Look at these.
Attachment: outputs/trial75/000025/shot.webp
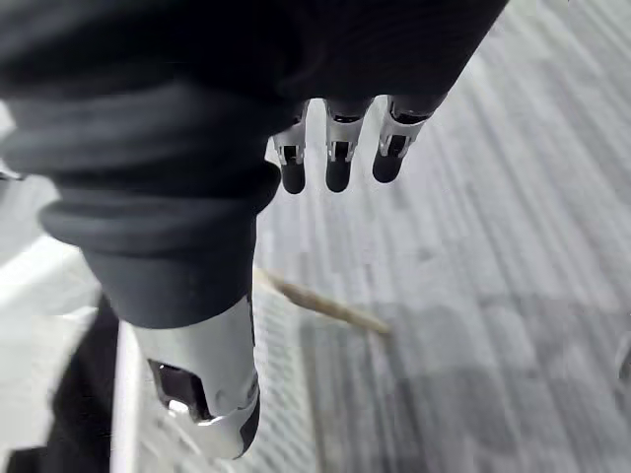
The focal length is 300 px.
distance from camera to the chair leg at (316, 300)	316 millimetres
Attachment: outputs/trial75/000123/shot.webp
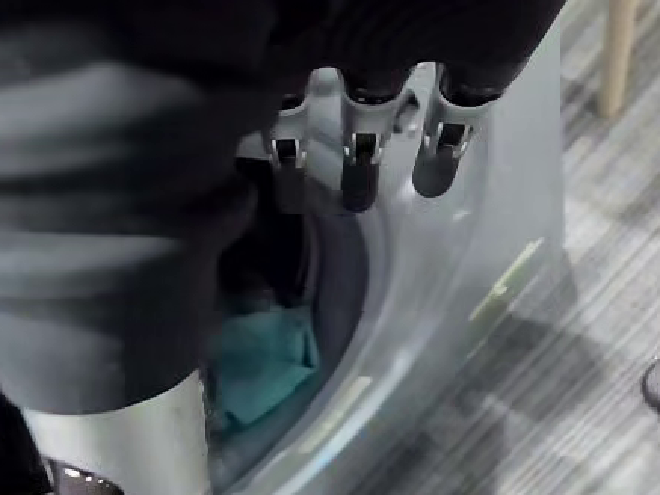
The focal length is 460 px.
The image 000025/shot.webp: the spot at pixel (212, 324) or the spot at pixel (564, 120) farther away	The spot at pixel (564, 120)
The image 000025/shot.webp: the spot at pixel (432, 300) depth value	542 millimetres
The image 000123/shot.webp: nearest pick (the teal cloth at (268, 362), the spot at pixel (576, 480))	The teal cloth at (268, 362)
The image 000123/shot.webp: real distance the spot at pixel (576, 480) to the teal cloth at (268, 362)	383 millimetres
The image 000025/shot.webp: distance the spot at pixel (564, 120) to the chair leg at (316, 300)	603 millimetres
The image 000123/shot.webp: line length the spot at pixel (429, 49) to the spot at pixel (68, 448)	87 millimetres
